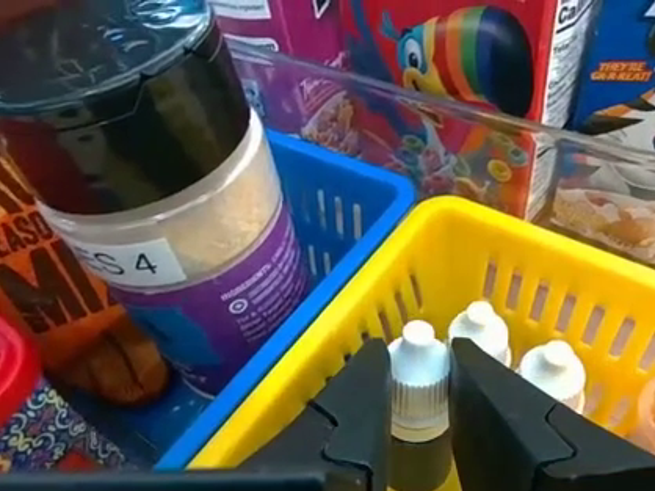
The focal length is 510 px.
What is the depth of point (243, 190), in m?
0.099
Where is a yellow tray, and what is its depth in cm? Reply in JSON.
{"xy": [464, 253], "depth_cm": 13.2}
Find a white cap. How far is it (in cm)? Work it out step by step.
Position in the image: (419, 353)
Endpoints: (419, 320), (419, 441)
Size in pixels = 441 − 320 = 121 px
Real size ≈ 2.4 cm
Distance from the camera = focal length × real size / size in pixels = 510 × 2.4 / 121 = 10.1 cm
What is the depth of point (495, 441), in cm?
7.4
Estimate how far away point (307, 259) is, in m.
0.179
